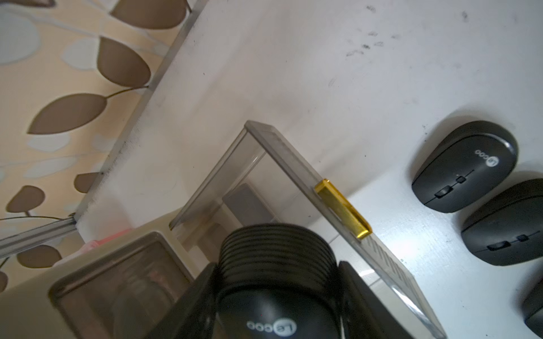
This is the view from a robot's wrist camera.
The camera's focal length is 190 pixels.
How far is the spot at (395,247) from where the picture was taken? A rough figure will do.
Approximately 247 millimetres.
whats closer to the camera the spot at (212,266) or the spot at (459,191)
The spot at (212,266), by the look of it.
The spot at (254,81) is how far from the camera? A rough figure will do.
280 millimetres.
Can you see whether the spot at (60,216) or the spot at (389,193) is farther from the camera?
The more distant is the spot at (60,216).
Based on this photo, what's the distance between the spot at (459,191) and the spot at (395,247)? A rough figure will do.
Approximately 96 millimetres.
